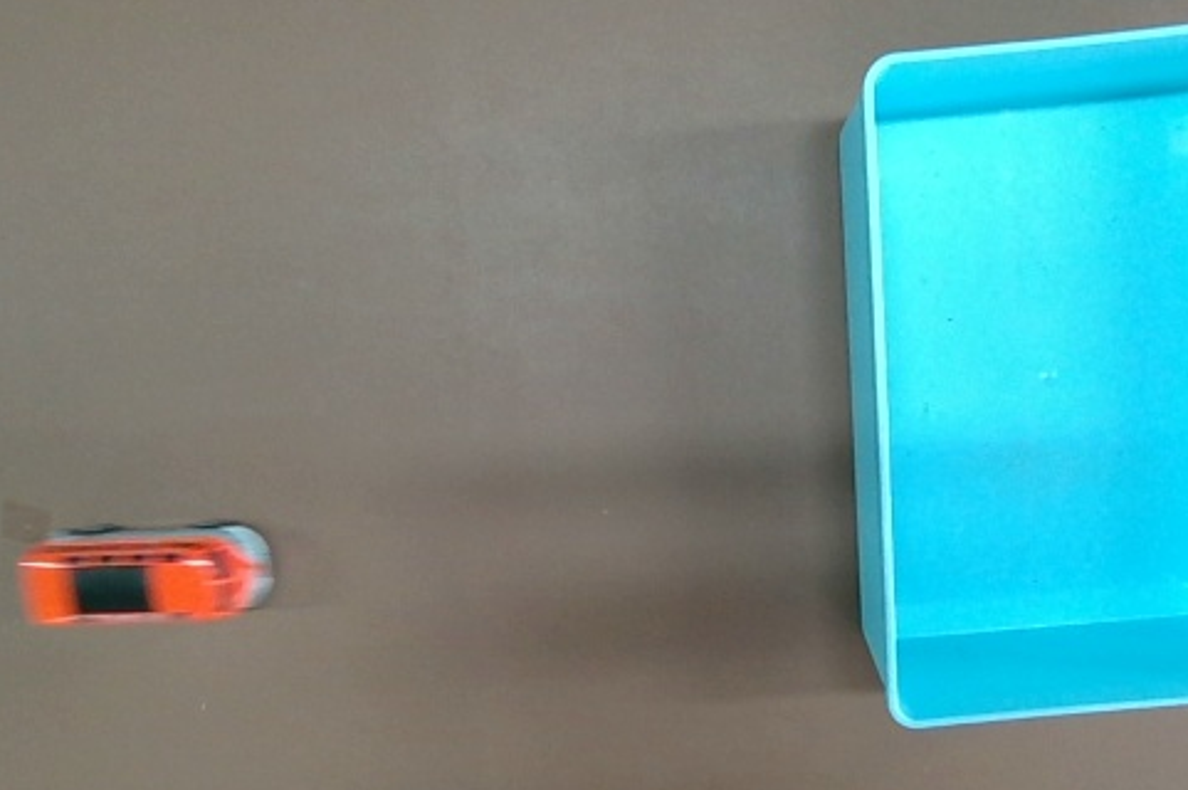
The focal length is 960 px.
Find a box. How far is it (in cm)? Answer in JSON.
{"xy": [1120, 243], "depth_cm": 52.7}
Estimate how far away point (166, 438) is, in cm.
56.0
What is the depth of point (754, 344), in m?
0.542
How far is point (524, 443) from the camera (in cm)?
55.6
